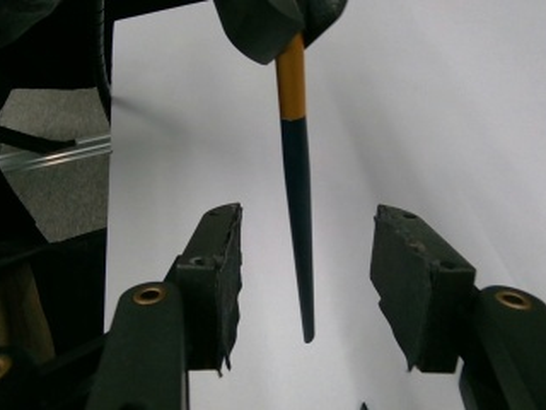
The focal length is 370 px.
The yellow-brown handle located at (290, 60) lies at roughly 3.4 in from the camera.
